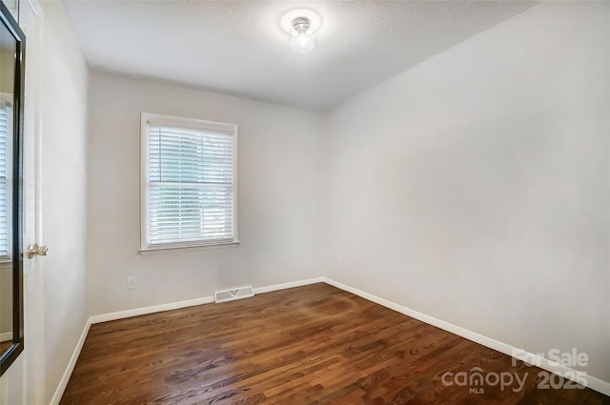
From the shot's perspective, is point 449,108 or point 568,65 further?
point 449,108

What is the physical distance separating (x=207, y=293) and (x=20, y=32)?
287cm

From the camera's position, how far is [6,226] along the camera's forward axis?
1.06m

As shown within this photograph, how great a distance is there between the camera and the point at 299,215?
409 centimetres

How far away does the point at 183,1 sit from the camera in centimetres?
190

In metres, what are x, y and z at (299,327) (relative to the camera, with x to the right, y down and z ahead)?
(-0.05, 1.22, 2.69)

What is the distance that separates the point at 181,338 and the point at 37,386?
120 centimetres

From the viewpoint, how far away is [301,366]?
2025 millimetres

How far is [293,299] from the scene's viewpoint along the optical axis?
11.3 feet

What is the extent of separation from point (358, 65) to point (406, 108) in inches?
27.2

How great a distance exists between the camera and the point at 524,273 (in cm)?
208

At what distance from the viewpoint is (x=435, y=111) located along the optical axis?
2699mm

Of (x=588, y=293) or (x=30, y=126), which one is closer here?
(x=30, y=126)

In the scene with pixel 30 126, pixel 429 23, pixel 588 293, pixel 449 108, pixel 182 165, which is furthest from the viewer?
pixel 182 165

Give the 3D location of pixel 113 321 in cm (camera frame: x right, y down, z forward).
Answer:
(-197, 123, 283)

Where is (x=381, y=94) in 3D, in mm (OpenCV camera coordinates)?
(916, -1286, 3279)

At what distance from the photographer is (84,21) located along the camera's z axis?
6.90 feet

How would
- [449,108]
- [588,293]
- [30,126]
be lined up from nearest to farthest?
[30,126] < [588,293] < [449,108]

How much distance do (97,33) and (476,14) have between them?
301 cm

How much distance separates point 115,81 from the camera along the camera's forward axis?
2.93 meters

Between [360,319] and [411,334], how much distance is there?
518 millimetres

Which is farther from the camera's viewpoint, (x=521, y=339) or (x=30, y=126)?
(x=521, y=339)

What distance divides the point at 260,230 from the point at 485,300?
260 cm
